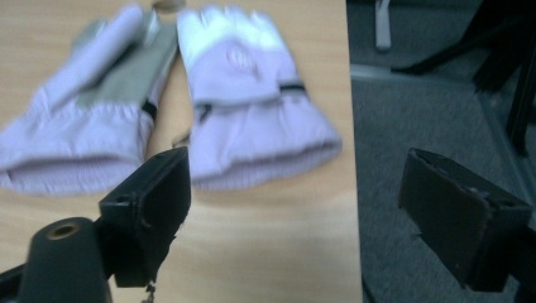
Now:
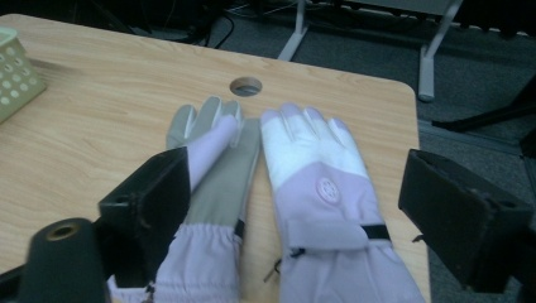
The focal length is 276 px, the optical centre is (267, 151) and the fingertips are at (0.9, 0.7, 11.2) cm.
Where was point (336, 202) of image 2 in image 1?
[250, 68]
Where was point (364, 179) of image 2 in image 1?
[284, 55]
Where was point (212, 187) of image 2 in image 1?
[117, 76]
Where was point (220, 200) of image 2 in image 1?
[125, 84]
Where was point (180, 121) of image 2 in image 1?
[89, 32]
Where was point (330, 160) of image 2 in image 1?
[246, 39]
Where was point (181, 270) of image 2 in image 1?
[72, 140]
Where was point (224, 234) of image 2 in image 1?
[127, 110]
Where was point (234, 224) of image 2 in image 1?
[140, 101]
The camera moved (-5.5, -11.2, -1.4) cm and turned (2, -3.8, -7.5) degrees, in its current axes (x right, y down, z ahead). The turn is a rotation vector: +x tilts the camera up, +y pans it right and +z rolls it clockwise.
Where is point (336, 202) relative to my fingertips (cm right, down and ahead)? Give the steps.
Same point in image 1: (250, 68)
Lens distortion: small
With the camera's turn undone = (250, 68) rotated by (-2, 3.8, 7.5) degrees = (279, 78)
Shift in y = 78 - 202 = -124 px
Pixels from centre = 78 - 151 = -73 px
Depth = (focal length * move down - pixels from centre * move ahead) / shift = (276 * (-11.2) - (-73) * (-1.4)) / (-124) = (-3091.2 - 102.2) / (-124) = -3193.4 / (-124) = 25.8 cm
Right of the camera = (x - centre x) * depth / focal length = (336 - 267) * 25.8 / 276 = 6.5 cm
Down from the camera = (y - centre y) * depth / focal length = (202 - 151) * 25.8 / 276 = 4.8 cm
From the fingertips = (right, down, depth) - fingertips = (6.5, 4.8, 25.8) - (0.9, 0.7, 11.2) = (5.6, 4.1, 14.6) cm
If I closed now, would that point be between the fingertips? no
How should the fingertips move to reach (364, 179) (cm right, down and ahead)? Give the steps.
Same point in image 1: (284, 55)
Lens distortion: small
With the camera's turn undone = (284, 55) rotated by (-2, 3.8, 7.5) degrees = (314, 69)
Shift in y = 69 - 179 = -110 px
Pixels from centre = 69 - 151 = -82 px
Depth = (focal length * move down - pixels from centre * move ahead) / shift = (276 * (-11.2) - (-82) * (-1.4)) / (-110) = (-3091.2 - 114.8) / (-110) = -3206 / (-110) = 29.1 cm
Right of the camera: about 10.3 cm
Down from the camera: about 3.1 cm
From the fingertips = (right, down, depth) - fingertips = (10.3, 3.1, 29.1) - (0.9, 0.7, 11.2) = (9.4, 2.4, 17.9) cm
If I closed now, would that point be between the fingertips? no
